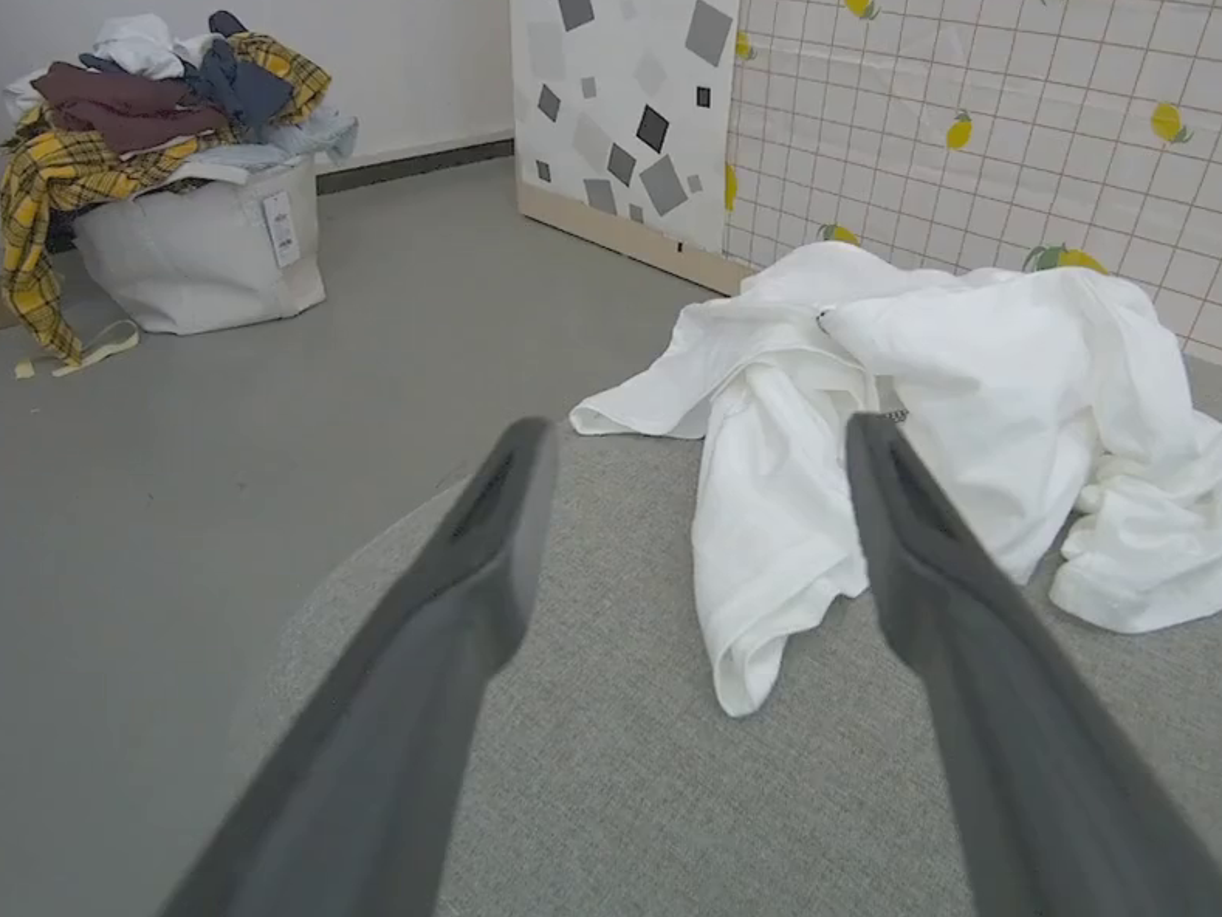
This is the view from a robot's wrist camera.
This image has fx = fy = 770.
How wide is the garment @ (140, 109) from the gripper's point of view? Reply in plain English.
That'd be about 10.7 centimetres.
